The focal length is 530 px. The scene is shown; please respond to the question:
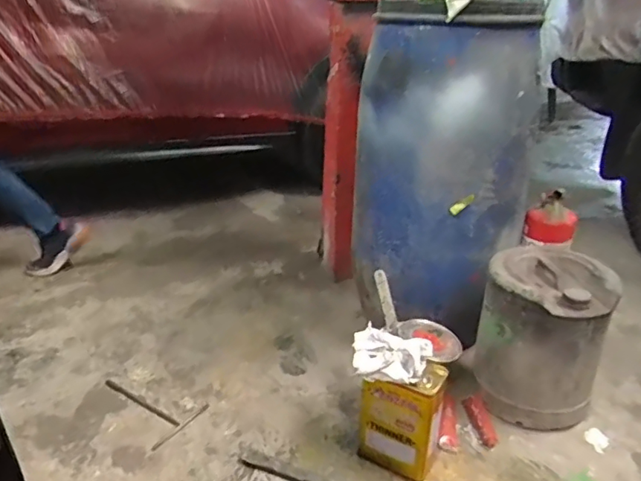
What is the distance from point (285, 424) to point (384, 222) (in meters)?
0.63

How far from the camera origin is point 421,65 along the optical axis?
1257mm

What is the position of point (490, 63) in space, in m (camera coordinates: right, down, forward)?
(0.375, -0.389, 1.172)

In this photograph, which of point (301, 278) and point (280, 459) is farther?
point (301, 278)

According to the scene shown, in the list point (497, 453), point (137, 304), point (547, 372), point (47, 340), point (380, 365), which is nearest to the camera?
point (380, 365)

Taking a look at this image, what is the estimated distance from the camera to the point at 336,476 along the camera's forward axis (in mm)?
1282

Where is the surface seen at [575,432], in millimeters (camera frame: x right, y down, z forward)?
(655, 491, 1364)

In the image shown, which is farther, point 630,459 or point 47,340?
point 47,340

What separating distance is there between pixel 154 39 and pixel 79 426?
151.6 centimetres

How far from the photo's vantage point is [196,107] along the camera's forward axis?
8.314 feet

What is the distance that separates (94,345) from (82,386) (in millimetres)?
323

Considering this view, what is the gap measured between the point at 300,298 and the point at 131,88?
119.4 cm

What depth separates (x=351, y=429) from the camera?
143.2cm

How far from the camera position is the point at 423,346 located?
120.0 centimetres

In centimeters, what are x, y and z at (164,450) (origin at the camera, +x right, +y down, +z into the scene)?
(-39.8, 53.4, 135.7)

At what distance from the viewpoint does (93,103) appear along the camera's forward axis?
2341 millimetres

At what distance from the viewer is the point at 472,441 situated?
1.37 meters

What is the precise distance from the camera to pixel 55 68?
7.190 feet

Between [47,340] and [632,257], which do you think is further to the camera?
[632,257]

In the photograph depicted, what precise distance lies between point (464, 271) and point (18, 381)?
137.9 centimetres

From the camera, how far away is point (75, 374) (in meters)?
1.61

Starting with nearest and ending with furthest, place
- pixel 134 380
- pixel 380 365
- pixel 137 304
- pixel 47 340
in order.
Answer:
pixel 380 365 < pixel 134 380 < pixel 47 340 < pixel 137 304

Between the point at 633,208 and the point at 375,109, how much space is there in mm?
984
